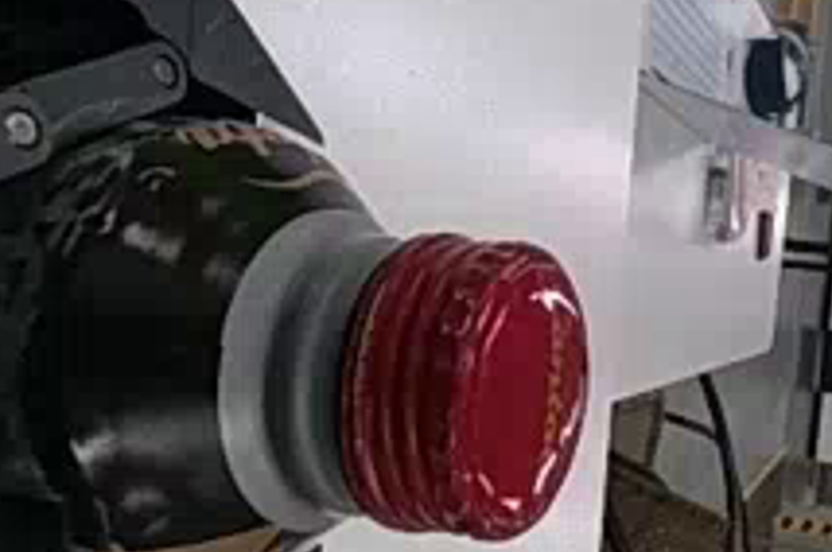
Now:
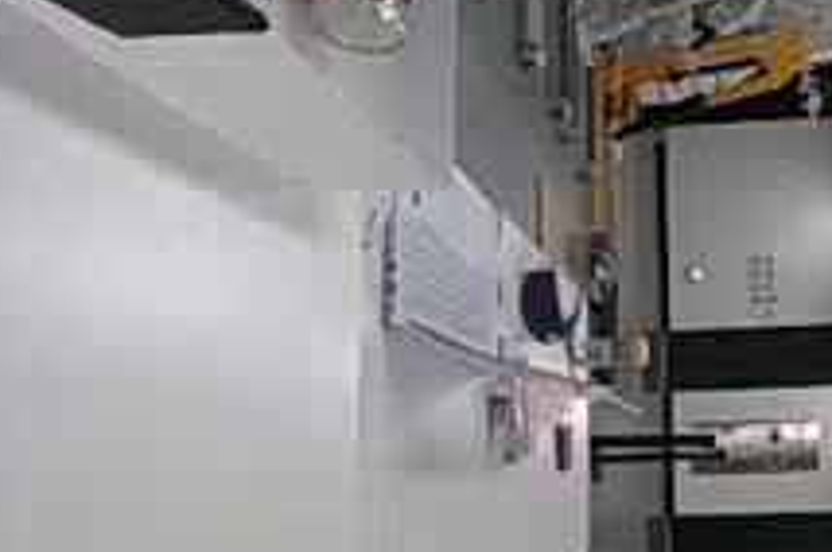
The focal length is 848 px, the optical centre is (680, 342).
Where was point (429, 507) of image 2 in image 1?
[651, 271]
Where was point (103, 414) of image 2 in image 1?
[436, 72]
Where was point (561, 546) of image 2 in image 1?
[752, 335]
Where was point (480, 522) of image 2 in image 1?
[689, 297]
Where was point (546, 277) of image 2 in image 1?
[773, 48]
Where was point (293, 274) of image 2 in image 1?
out of view
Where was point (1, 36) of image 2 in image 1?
out of view
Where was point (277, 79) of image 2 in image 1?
out of view
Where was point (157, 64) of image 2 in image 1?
out of view
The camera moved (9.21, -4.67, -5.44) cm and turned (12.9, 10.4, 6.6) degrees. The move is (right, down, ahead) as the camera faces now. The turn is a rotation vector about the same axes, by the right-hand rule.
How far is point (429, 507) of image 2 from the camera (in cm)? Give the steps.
In image 1: (651, 271)
Lens distortion: small
With the camera's turn undone = (651, 271) rotated by (-12.9, -10.4, -6.6) degrees = (496, 477)
Parallax in x = 496 − 429 = 67 px
Pixels from centre = 496 − 680 = -184 px
Depth = (focal length × move right − pixels from centre × move ahead) / parallax = (848 × 9.21 − (-184) × (-5.44)) / 67 = (7810.08 − 1000.96) / 67 = 6809.12 / 67 = 101.6 cm
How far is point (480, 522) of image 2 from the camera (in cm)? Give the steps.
In image 1: (689, 297)
Lens distortion: small
With the camera's turn undone = (689, 297) rotated by (-12.9, -10.4, -6.6) degrees = (538, 499)
Parallax in x = 538 − 480 = 58 px
Pixels from centre = 538 − 680 = -142 px
Depth = (focal length × move right − pixels from centre × move ahead) / parallax = (848 × 9.21 − (-142) × (-5.44)) / 58 = (7810.08 − 772.48) / 58 = 7037.6 / 58 = 121.3 cm
